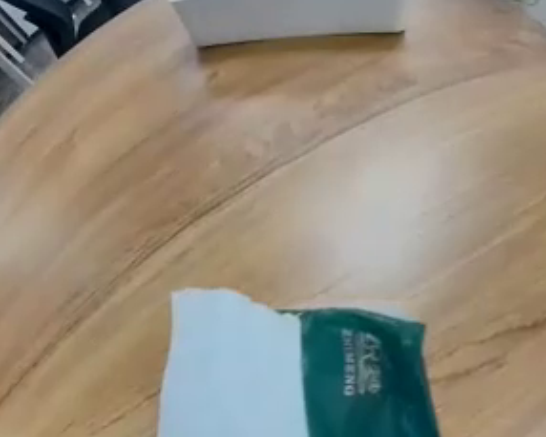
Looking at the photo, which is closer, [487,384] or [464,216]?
[487,384]

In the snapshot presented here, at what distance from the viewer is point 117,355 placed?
195 millimetres

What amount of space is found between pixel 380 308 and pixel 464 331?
0.059m

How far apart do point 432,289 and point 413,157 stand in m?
0.105

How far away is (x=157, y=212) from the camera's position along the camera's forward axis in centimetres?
24.2

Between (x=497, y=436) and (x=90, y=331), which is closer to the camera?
(x=497, y=436)

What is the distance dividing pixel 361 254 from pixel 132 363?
0.606 ft

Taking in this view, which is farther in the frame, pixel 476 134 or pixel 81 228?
pixel 81 228

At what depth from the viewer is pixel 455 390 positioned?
5.21 inches

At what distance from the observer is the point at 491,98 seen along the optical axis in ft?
0.761

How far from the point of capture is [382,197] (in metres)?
0.204

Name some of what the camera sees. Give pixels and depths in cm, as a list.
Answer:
- table (537, 220): 17.2 cm

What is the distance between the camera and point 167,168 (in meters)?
0.262

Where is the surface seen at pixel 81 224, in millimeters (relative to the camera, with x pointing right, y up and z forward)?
(-181, 4, 263)

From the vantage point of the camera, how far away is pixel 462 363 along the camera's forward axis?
13.9 cm

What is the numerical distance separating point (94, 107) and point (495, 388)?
484 millimetres

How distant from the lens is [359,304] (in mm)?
172

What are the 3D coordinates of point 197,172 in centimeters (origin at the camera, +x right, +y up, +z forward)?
(-6.2, 3.9, 25.1)
